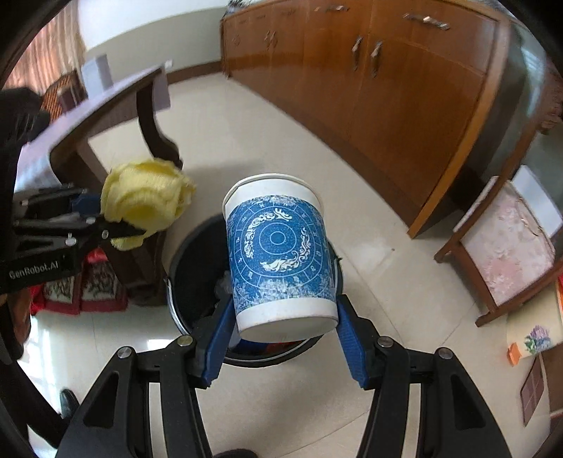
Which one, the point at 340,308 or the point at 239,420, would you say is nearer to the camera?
the point at 340,308

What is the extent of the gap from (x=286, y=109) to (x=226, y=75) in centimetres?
143.2

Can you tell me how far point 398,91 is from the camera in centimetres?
43.2

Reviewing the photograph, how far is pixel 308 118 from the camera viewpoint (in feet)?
2.986

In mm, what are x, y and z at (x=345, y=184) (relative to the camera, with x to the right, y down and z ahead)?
(226, -220, 754)

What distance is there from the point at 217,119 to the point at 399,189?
103.7cm

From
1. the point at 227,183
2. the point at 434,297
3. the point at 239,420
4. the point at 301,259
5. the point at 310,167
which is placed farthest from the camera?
the point at 310,167

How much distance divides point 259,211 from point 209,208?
60.9 centimetres

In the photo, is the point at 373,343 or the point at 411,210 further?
the point at 411,210

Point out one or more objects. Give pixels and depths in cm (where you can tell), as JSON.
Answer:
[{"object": "tabletop", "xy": [106, 102]}, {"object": "paper cup", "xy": [278, 254], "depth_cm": 9.8}, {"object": "bin", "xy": [190, 268], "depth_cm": 32.0}]

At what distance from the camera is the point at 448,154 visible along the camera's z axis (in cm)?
39.4

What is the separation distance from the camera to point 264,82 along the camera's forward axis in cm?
113.0

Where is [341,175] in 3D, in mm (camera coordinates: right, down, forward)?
(219, -261, 782)

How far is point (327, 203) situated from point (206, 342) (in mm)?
663

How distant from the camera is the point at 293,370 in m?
0.414

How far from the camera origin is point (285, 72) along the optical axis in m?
0.876

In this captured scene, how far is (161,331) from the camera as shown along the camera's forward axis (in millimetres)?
442

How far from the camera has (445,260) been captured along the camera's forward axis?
1.906ft
